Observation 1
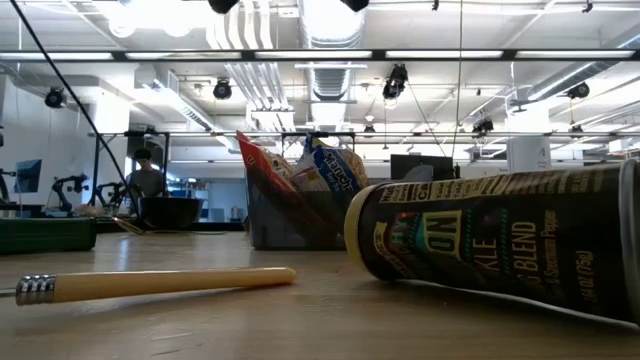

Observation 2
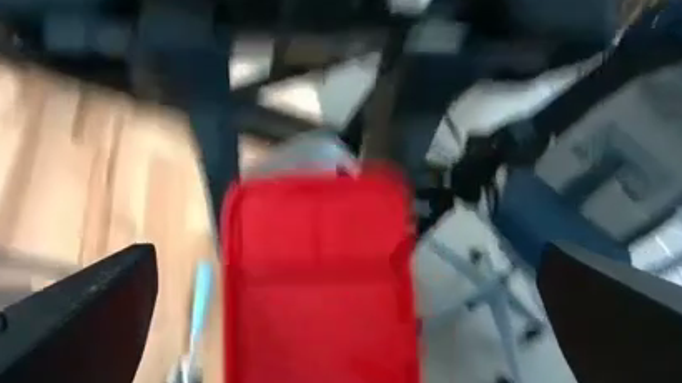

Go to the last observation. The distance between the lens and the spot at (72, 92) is 0.6 m.
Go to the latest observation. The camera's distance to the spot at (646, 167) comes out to 1.9 m.
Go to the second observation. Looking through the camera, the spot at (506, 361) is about 2.0 m away.
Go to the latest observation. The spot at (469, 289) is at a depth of 2.2 m.
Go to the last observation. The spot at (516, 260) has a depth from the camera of 1.8 m.
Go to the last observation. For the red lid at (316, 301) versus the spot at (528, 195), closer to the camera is the red lid at (316, 301).
